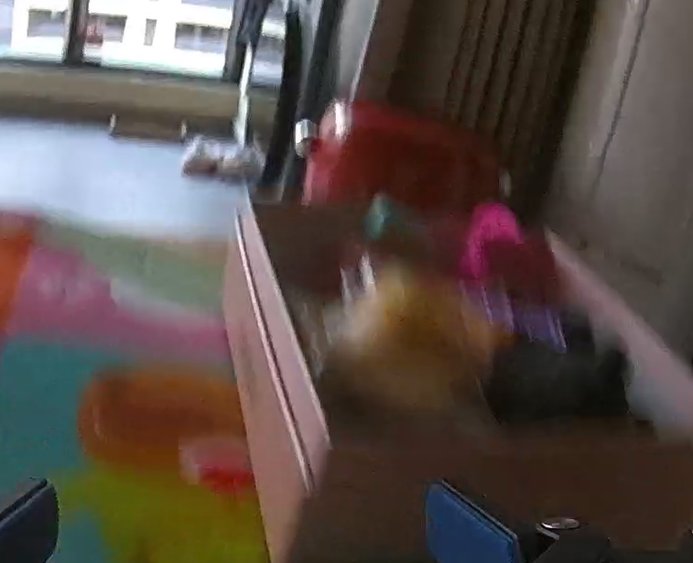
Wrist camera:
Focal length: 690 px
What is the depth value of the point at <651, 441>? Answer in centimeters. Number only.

23.2

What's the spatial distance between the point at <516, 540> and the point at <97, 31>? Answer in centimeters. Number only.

275.8

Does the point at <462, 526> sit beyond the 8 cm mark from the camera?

Yep.

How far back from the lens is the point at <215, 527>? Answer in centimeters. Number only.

23.6

